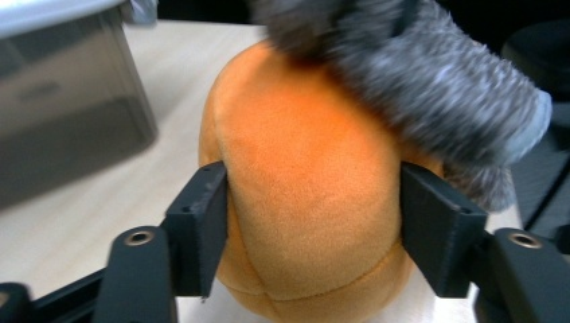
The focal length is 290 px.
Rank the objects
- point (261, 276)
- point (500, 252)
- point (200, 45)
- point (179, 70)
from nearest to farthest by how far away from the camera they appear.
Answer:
1. point (500, 252)
2. point (261, 276)
3. point (179, 70)
4. point (200, 45)

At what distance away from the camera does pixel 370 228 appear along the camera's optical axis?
0.081 metres

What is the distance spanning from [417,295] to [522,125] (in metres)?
0.110

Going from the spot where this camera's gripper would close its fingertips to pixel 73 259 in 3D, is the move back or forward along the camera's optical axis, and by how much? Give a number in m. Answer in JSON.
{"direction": "forward", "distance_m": 0.078}

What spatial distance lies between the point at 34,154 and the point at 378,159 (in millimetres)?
246

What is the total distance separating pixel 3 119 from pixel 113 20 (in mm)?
95

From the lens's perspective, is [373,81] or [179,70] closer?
[373,81]

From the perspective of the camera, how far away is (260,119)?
0.288 ft

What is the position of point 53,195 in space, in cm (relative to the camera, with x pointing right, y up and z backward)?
(-18.7, -2.7, -23.3)

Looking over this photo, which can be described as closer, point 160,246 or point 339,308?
point 160,246

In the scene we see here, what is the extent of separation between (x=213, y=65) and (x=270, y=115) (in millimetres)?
324

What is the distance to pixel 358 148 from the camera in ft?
0.269

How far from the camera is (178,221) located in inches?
2.61

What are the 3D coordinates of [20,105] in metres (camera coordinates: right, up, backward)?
(-0.172, 0.037, -0.189)

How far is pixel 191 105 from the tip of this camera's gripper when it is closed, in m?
0.237

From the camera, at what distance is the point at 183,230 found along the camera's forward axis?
6.7 cm

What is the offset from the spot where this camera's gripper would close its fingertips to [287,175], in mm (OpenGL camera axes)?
(-9, 4, 33)

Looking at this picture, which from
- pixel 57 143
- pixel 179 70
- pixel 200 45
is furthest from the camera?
pixel 200 45

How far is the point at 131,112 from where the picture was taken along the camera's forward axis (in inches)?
9.31

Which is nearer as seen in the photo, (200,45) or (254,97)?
(254,97)

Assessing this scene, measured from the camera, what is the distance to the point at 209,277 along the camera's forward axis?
7.3cm

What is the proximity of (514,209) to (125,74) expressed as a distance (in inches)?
11.48

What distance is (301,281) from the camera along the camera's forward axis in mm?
80

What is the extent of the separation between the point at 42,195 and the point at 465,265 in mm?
290

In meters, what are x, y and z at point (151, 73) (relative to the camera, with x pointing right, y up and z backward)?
(-0.173, 0.114, -0.375)

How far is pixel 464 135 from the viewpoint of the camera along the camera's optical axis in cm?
9.1

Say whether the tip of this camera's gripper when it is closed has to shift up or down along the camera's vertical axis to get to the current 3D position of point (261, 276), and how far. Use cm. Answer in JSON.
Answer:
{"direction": "down", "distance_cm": 2.6}
